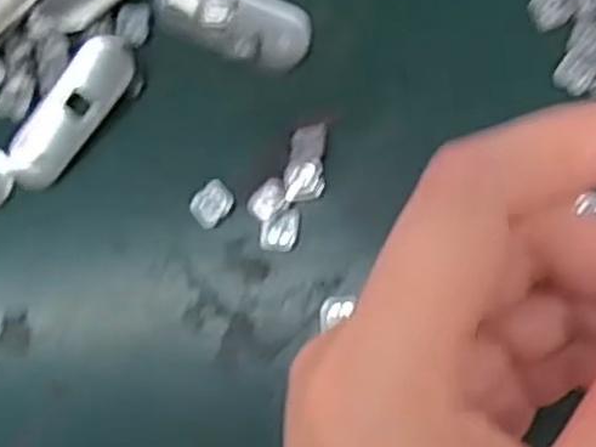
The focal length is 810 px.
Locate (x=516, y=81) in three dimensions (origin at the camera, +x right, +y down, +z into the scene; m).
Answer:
(0.064, -0.041, 0.231)

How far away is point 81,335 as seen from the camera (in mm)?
254

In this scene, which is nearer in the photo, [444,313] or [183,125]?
[444,313]

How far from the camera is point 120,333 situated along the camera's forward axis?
25.0cm

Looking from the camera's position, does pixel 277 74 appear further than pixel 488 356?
Yes

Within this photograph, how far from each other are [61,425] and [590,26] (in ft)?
0.641

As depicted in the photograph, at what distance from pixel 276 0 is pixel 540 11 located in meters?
0.079

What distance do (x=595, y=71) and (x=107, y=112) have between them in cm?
14.6

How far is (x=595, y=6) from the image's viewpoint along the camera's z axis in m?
0.226

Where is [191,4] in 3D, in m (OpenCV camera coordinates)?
(-0.032, -0.066, 0.254)

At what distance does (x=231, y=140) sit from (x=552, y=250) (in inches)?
4.92

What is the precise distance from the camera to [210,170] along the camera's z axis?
0.814 feet

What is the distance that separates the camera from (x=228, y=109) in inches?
9.78

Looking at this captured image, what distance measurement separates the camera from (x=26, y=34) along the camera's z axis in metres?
0.263

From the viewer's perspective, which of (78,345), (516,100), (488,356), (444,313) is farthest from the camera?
(78,345)

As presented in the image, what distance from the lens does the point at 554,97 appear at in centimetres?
22.8

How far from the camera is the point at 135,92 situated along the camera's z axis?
0.840 feet

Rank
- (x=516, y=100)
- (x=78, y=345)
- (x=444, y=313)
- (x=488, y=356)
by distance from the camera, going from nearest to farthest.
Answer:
(x=444, y=313) → (x=488, y=356) → (x=516, y=100) → (x=78, y=345)

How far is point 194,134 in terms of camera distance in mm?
251

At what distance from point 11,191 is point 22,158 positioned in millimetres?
11

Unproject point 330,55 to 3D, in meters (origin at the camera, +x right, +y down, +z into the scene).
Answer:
(0.010, -0.050, 0.246)

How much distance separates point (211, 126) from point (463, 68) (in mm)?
77

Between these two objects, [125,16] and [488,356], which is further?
[125,16]
